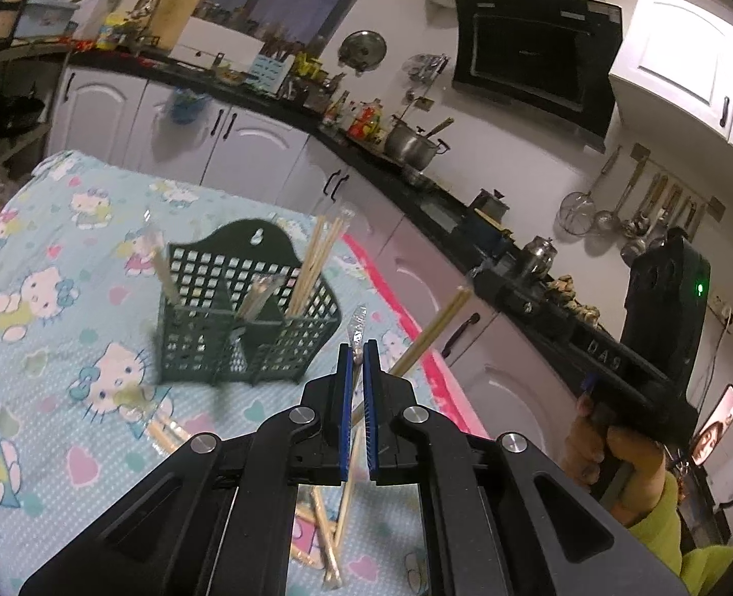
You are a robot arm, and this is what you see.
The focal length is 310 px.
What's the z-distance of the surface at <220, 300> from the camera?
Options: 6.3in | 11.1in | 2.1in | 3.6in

11.1in

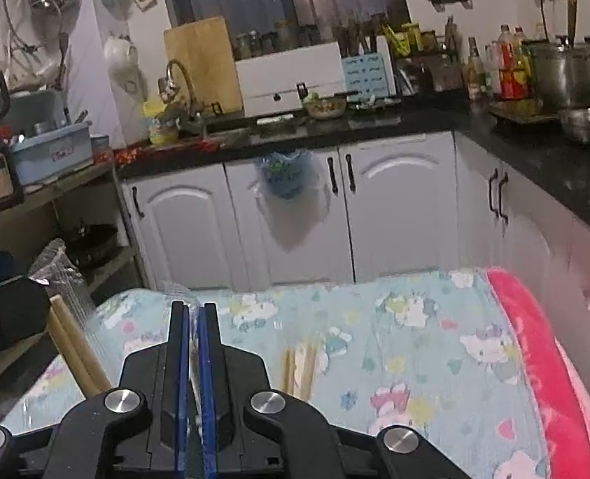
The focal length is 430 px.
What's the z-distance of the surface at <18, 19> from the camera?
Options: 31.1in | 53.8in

53.8in

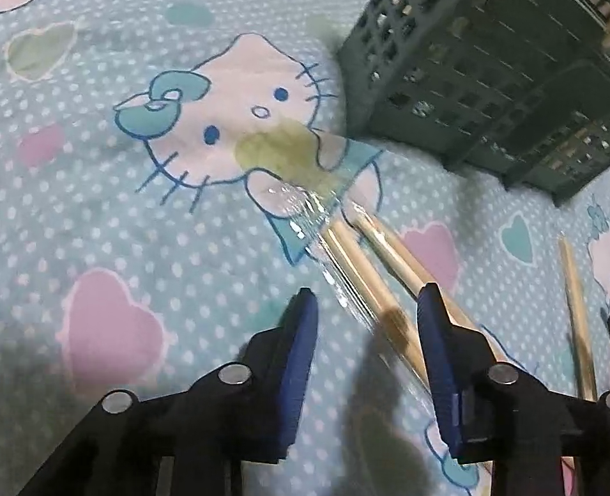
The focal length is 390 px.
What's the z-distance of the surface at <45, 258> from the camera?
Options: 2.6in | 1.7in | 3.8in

3.8in

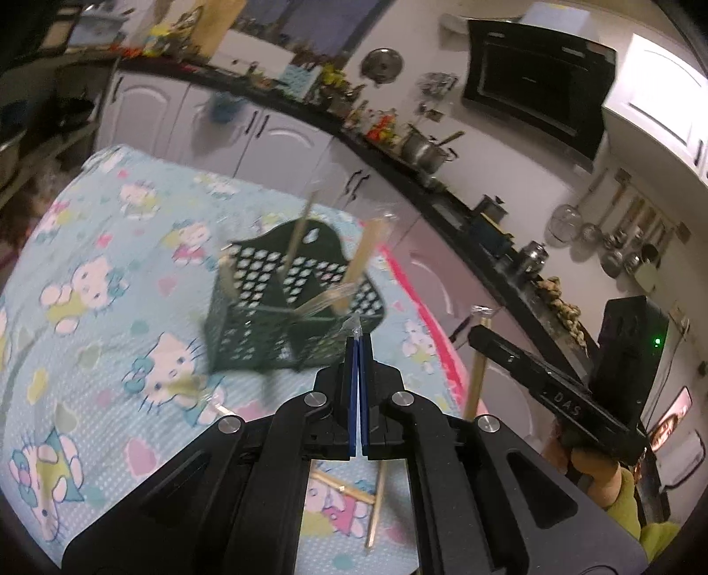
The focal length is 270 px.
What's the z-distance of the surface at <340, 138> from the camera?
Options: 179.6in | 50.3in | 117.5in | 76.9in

50.3in

